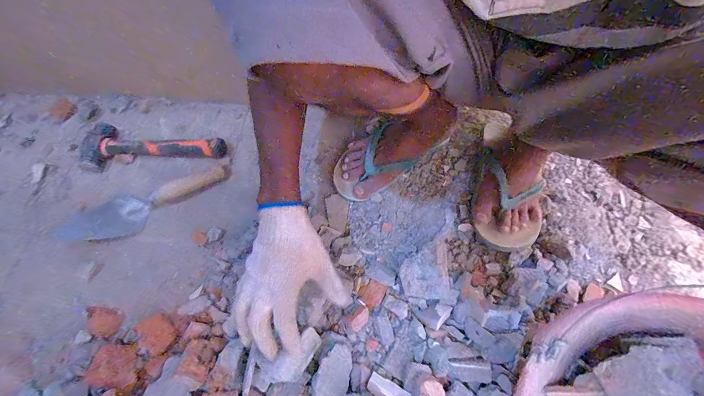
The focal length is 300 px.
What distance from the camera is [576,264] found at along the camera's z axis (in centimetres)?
49.1

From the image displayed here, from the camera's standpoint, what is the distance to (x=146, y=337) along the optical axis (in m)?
0.441

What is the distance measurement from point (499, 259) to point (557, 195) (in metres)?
0.178

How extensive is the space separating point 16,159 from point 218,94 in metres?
0.378

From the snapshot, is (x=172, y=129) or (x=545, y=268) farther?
(x=172, y=129)

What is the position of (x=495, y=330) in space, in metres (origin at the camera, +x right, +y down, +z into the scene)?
(0.206, 0.191, 0.426)

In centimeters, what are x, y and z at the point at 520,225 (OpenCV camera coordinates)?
(27.7, 4.6, 48.7)

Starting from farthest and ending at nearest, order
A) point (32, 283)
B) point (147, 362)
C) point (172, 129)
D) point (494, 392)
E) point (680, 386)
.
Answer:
point (172, 129), point (32, 283), point (147, 362), point (494, 392), point (680, 386)

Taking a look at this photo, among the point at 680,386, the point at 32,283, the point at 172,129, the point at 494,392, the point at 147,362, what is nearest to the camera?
the point at 680,386

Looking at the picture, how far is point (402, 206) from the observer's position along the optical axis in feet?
1.807

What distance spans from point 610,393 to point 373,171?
1.381ft

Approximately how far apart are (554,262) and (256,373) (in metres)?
0.487

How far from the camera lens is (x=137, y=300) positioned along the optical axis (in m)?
0.474

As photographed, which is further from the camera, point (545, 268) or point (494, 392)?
point (545, 268)

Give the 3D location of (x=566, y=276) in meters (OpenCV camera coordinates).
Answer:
(0.343, 0.126, 0.473)

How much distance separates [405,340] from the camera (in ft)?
1.415

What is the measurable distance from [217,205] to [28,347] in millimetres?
319

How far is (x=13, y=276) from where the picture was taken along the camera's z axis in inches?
18.51

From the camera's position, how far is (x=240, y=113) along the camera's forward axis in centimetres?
64.8

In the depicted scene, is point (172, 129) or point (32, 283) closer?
point (32, 283)

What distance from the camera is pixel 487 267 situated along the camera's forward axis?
1.606 ft

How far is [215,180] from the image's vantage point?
0.579 meters

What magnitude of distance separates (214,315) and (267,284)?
0.174m
